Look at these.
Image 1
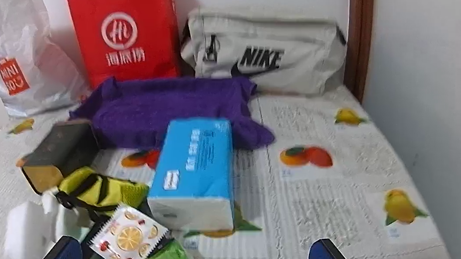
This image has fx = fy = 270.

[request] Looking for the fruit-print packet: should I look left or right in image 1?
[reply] Left.
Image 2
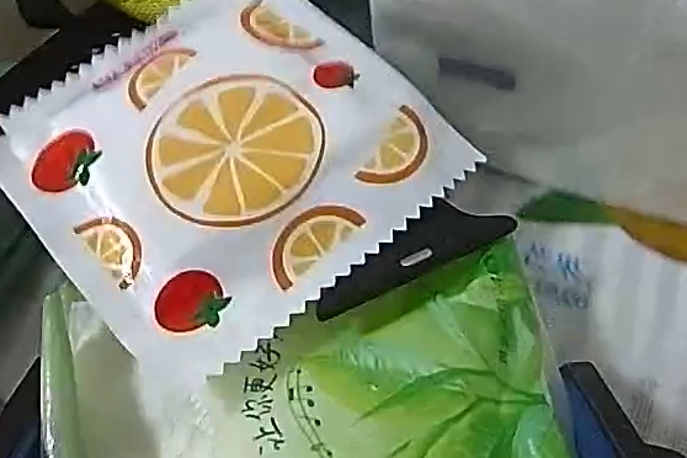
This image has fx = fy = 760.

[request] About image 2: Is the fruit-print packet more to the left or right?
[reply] Left.
